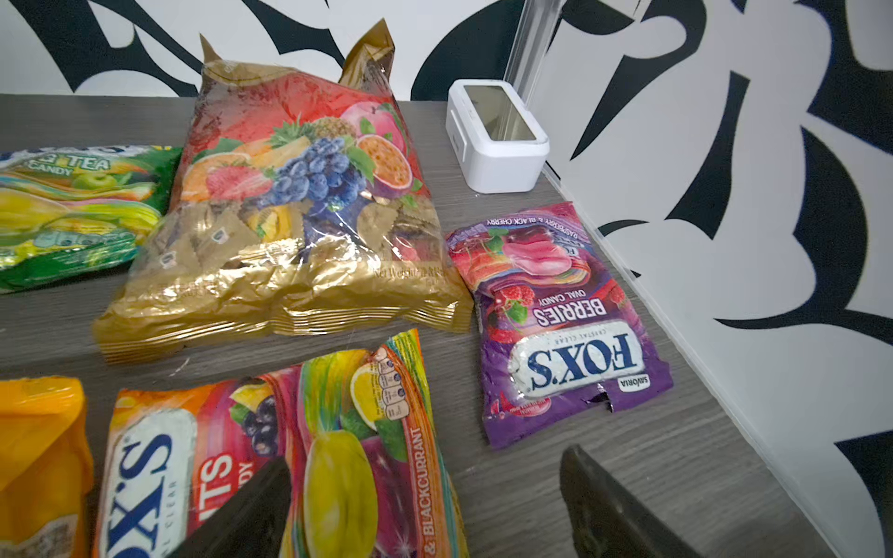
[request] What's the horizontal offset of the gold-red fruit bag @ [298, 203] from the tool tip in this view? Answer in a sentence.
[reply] The lateral offset of the gold-red fruit bag @ [298, 203] from the gripper fingertips is 3 inches left.
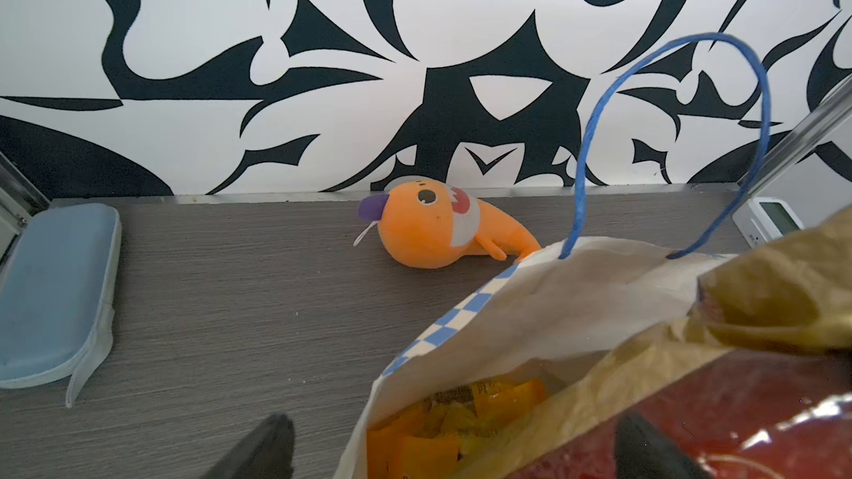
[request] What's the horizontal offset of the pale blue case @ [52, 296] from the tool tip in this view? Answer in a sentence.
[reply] The lateral offset of the pale blue case @ [52, 296] from the gripper fingertips is 15 inches left.
